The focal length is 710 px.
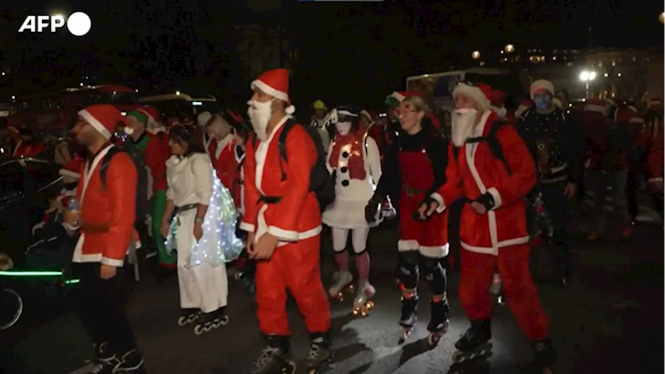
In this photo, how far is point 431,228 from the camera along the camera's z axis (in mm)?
5602

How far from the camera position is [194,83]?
3284cm

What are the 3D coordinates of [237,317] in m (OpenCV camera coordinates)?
(-0.93, 1.27, 6.89)

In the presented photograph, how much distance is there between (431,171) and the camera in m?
5.64

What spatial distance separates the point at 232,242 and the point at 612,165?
19.5 ft

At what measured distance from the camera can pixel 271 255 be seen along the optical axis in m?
4.86

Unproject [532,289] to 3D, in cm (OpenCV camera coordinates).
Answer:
(137, 70, 482)

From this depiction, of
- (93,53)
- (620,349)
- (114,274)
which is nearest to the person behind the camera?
(114,274)

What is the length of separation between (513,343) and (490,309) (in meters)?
0.67

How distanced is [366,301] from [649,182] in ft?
17.2

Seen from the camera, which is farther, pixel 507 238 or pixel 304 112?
pixel 304 112

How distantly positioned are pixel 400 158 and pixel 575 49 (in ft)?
113

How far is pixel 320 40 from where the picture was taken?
27531 mm

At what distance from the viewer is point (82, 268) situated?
4820 mm

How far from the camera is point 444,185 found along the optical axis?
5266mm

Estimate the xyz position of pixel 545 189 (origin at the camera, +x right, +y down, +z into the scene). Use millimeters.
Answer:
(2225, 30, 7383)

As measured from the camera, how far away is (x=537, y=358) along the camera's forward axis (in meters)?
4.93

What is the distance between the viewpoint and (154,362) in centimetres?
569

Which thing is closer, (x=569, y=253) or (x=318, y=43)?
(x=569, y=253)

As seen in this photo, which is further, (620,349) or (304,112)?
(304,112)

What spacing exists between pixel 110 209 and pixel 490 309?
2839 millimetres

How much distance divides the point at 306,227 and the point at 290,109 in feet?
2.79

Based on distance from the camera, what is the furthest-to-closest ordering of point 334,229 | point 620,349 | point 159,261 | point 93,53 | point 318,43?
1. point 93,53
2. point 318,43
3. point 159,261
4. point 334,229
5. point 620,349
